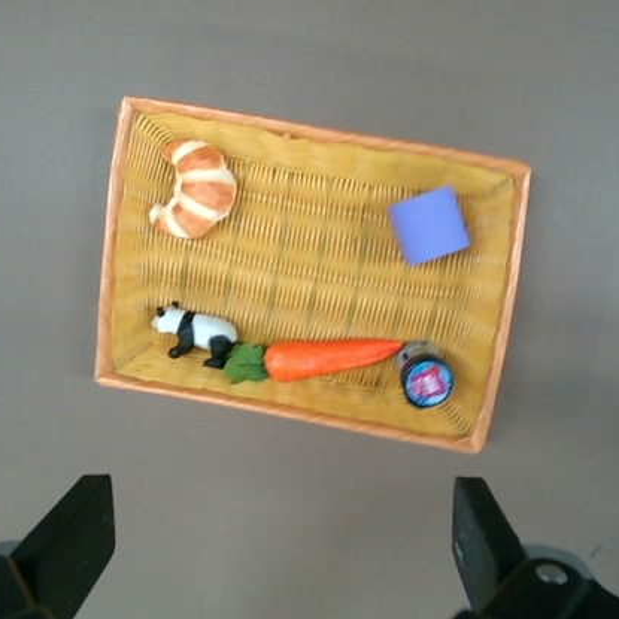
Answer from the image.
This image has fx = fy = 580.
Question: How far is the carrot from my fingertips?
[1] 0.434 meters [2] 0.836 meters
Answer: 1

